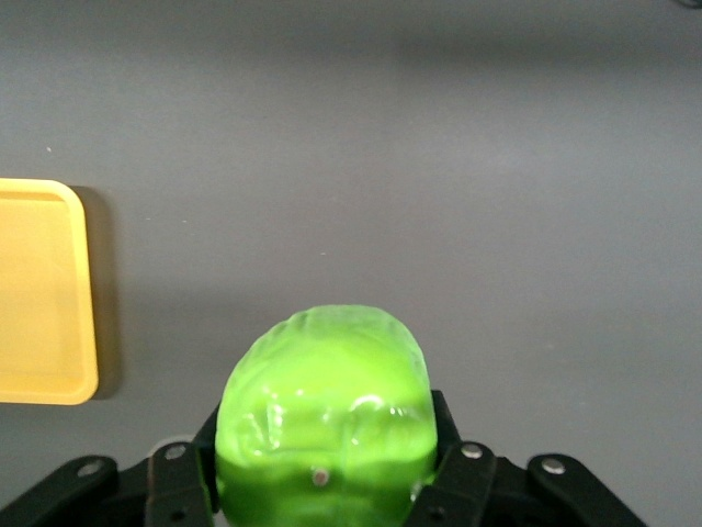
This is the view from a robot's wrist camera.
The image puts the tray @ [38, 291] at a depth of 51.2 centimeters.
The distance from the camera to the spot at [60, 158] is 48.4 centimeters.
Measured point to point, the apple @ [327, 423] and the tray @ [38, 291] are 55.0 centimeters apart.
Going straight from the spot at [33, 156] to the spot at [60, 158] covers 3.2 centimeters.
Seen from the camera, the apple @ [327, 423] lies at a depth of 11.1 centimeters.
